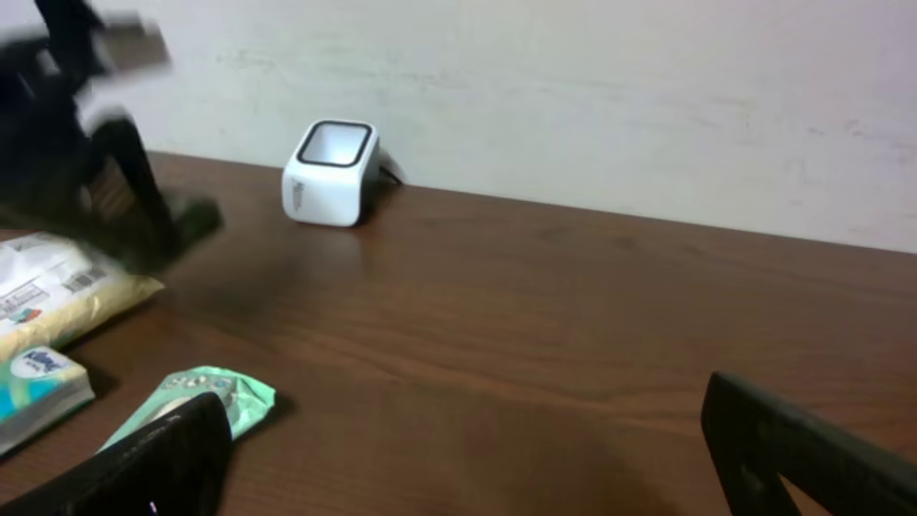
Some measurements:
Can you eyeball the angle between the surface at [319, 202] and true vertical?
3 deg.
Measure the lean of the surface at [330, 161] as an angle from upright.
74 deg.
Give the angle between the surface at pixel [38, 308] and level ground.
16 deg.
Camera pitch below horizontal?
31 deg.
